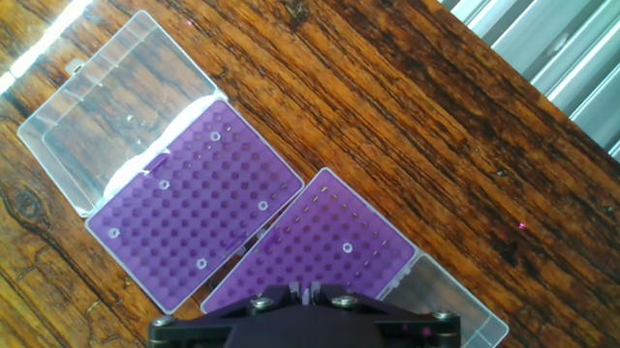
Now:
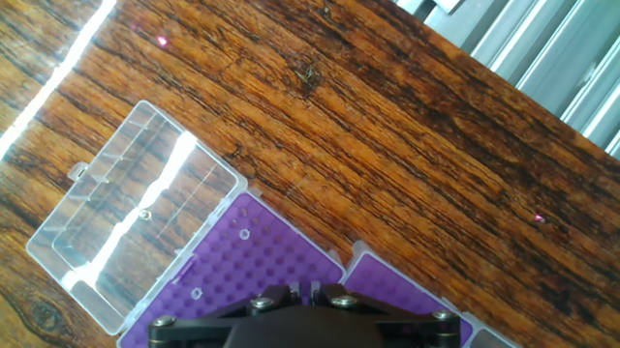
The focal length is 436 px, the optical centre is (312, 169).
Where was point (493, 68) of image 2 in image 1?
[470, 25]
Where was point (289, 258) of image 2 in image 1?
[254, 166]
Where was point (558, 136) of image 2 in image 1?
[523, 96]
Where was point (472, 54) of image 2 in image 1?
[452, 10]
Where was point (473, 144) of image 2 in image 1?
[442, 94]
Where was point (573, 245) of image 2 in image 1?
[525, 200]
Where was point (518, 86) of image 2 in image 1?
[492, 45]
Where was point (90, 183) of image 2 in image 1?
[85, 83]
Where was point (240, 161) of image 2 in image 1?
[225, 83]
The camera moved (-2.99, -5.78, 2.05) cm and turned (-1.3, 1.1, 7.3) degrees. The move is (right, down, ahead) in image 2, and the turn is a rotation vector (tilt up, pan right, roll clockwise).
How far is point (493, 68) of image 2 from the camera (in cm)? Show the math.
Match in image 1: (470, 25)
Lens distortion: small
Without the rotation = (470, 25) rotated by (1.3, -1.1, -7.3) degrees = (442, -4)
Shift in y = -4 - 68 = -72 px
Pixels from centre = -4 - 169 = -173 px
Depth = (focal length * move down - pixels from centre * move ahead) / shift = (436 * (-5.78) - (-173) * 2.05) / (-72) = (-2520.08 - (-354.65)) / (-72) = -2165.43 / (-72) = 30.1 cm
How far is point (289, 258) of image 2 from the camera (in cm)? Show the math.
Match in image 1: (254, 166)
Lens distortion: small
Without the rotation = (254, 166) rotated by (1.3, -1.1, -7.3) degrees = (245, 164)
Shift in y = 164 - 258 = -94 px
Pixels from centre = 164 - 169 = -5 px
Depth = (focal length * move down - pixels from centre * move ahead) / shift = (436 * (-5.78) - (-5) * 2.05) / (-94) = (-2520.08 - (-10.25)) / (-94) = -2509.83 / (-94) = 26.7 cm
